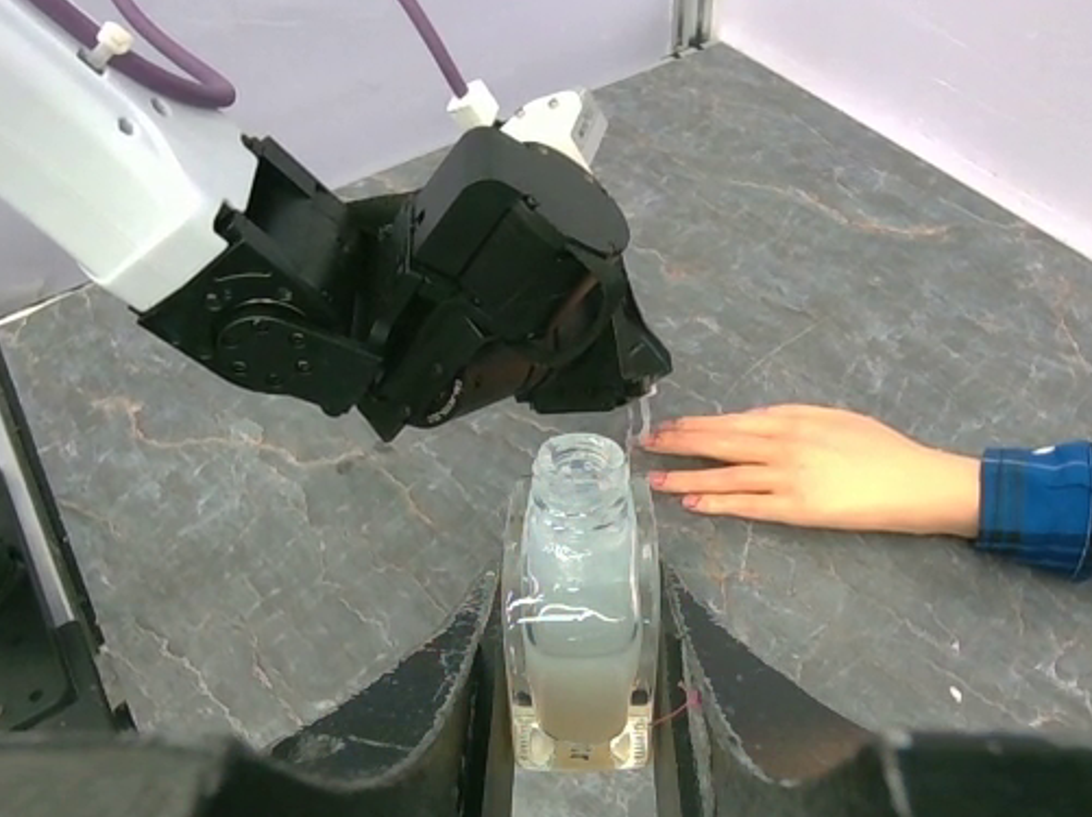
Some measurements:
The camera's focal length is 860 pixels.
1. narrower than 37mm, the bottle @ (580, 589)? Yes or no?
yes
